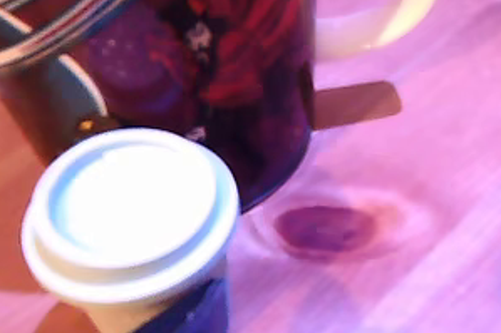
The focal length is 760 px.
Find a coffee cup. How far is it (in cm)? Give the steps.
Position in the image: (129, 221)
Edges: (36, 279), (224, 166)
Size in pixels = sqrt((224 - 36)**2 + (279 - 166)**2) = 219 px
Actual size ~ 3.5 cm
Distance = focal length * actual size / size in pixels = 760 * 3.5 / 219 = 12.1 cm
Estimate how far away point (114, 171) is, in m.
0.132
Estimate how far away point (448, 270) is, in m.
0.168
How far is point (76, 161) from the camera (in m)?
0.132
